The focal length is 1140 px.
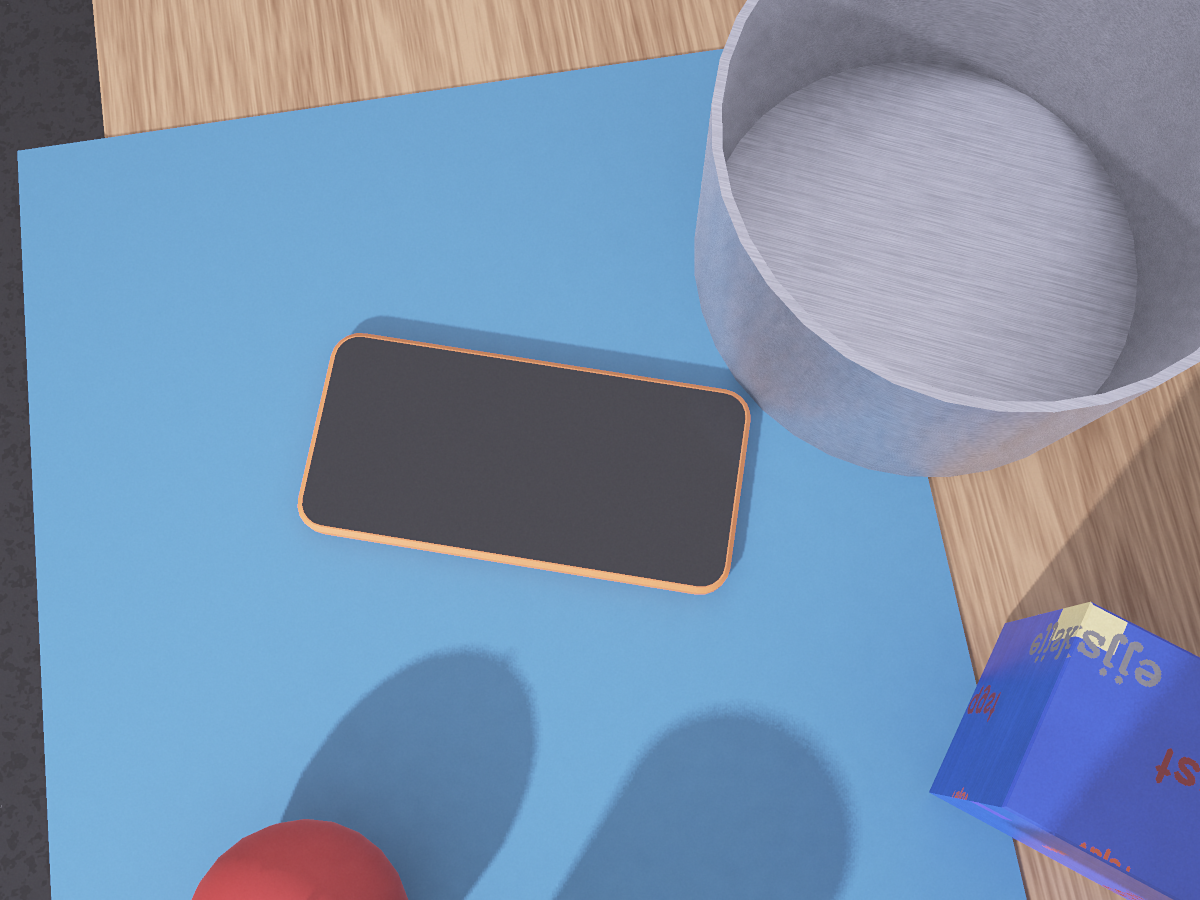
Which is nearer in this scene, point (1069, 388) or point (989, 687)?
point (989, 687)

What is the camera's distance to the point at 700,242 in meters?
0.388

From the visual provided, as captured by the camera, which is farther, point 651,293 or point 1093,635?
point 651,293

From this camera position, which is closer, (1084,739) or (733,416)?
(1084,739)

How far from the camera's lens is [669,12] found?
44.8 cm

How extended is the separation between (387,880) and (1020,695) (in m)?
0.195

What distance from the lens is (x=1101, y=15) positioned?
0.381 m

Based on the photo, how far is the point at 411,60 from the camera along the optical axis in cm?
44.3

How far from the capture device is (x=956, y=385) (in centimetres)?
40.6

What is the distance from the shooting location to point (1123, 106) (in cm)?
40.1

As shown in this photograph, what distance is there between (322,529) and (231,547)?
0.034 meters

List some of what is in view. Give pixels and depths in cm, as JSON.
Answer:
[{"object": "phone", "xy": [527, 463], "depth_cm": 39.5}]

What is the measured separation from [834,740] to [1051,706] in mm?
86

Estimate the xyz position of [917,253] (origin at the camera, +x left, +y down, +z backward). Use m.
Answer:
(-0.116, -0.072, -0.418)

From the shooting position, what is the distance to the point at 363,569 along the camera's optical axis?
395 millimetres

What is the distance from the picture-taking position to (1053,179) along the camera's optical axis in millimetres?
425

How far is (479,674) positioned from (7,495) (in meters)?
0.811

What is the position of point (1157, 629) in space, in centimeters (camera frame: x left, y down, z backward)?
(-19.1, 6.2, -39.1)
